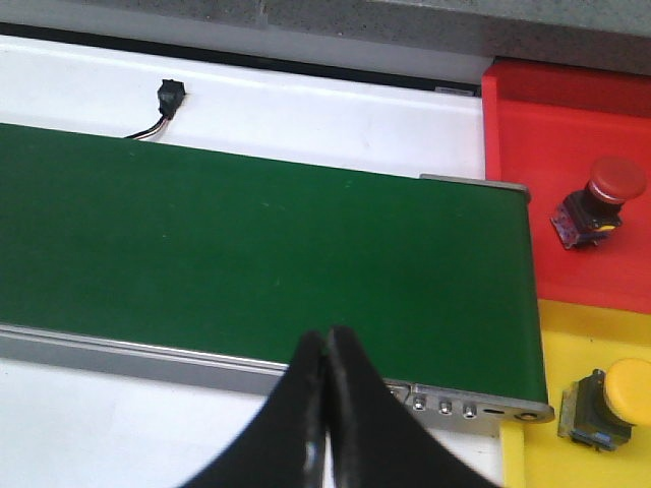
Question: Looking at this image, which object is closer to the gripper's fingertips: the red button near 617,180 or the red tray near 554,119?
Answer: The red button

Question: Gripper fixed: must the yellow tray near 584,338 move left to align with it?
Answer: Yes

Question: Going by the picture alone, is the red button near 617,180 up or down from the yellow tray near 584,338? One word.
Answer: Up

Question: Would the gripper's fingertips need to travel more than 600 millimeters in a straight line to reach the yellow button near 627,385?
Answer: No

